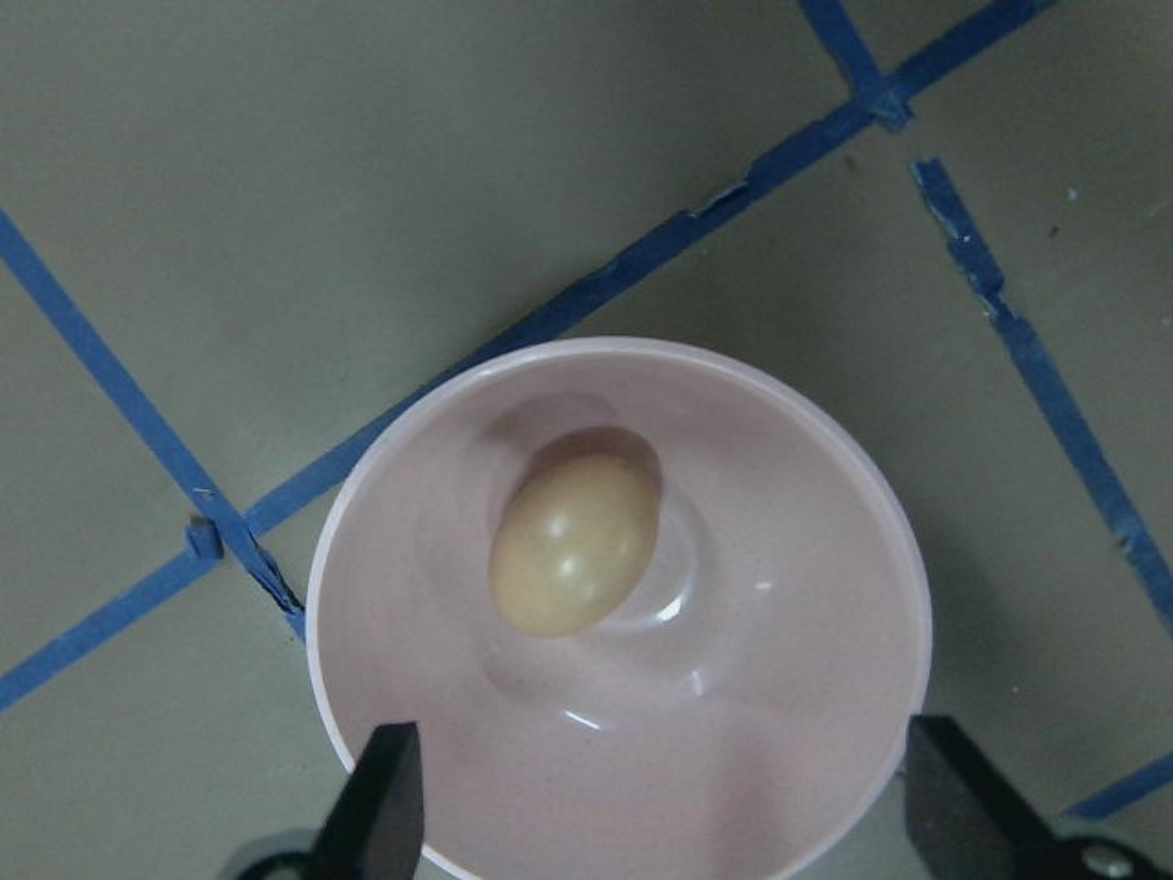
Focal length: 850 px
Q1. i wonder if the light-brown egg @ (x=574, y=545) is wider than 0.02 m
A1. yep

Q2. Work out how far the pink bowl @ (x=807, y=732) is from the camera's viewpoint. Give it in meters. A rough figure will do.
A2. 0.23 m

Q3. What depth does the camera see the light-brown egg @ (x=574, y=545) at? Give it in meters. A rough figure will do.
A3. 0.23 m

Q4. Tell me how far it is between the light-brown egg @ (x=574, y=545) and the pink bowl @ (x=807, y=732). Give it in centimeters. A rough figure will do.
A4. 8 cm

